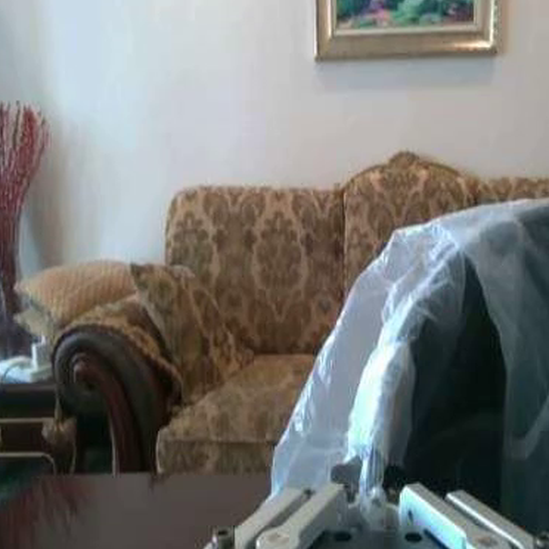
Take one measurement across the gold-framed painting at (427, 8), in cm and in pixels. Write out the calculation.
Real size ~ 78.9 cm
Edge pixels: (318, 8), (498, 8)
Apparent size = 498 - 318 = 180 px
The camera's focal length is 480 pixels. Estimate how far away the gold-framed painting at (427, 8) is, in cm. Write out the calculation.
Depth = focal length * real size / apparent size = 480 * 78.9 / 180 = 210.4 cm
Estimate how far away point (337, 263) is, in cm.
198.0
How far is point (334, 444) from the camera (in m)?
0.252
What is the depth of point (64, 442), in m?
1.503
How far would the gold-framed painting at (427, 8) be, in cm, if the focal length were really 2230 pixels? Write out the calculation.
Depth = focal length * real size / apparent size = 2230 * 78.9 / 180 = 977.5 cm
